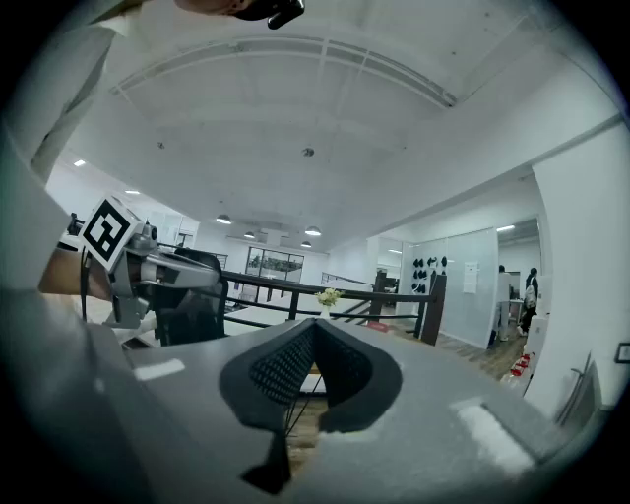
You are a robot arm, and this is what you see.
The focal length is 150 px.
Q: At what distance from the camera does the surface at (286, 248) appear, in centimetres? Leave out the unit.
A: 589.6
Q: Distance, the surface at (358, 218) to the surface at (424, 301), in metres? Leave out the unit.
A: 2.933
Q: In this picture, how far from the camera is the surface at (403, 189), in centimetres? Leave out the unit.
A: 222.7
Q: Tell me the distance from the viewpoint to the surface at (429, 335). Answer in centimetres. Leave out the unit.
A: 135.4
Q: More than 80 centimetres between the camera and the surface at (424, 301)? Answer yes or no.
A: yes
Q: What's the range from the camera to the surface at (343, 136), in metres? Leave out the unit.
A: 2.328
